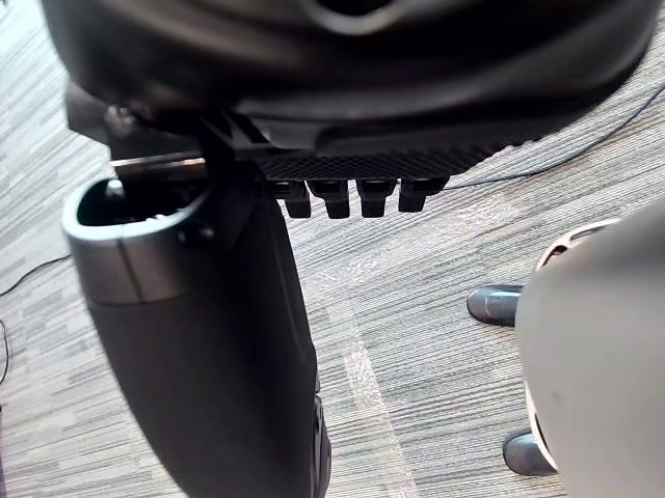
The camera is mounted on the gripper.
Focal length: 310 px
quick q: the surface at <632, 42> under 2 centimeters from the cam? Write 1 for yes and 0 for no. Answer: 0
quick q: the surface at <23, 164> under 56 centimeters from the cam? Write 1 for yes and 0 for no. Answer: 0
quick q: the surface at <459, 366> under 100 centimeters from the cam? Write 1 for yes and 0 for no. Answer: 1
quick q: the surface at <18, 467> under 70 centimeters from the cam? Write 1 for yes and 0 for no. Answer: 0
